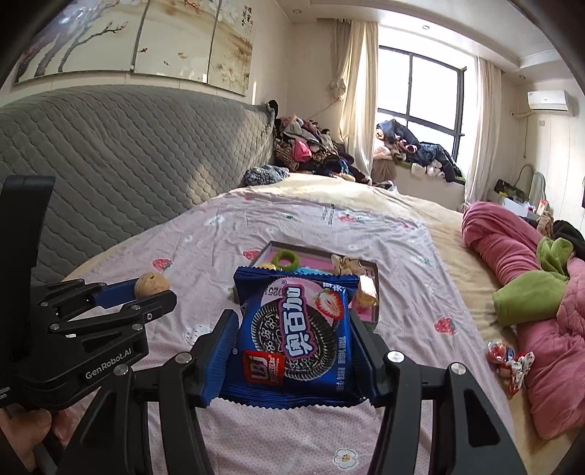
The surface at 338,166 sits 1.97 m from the camera.
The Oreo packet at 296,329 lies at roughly 0.10 m from the camera.
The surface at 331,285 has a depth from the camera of 0.11 m.
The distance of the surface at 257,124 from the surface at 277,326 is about 1.74 m.
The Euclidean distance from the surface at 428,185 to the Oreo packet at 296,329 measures 3.11 m.
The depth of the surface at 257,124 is 1.48 m.
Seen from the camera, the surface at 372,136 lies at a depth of 2.28 m.
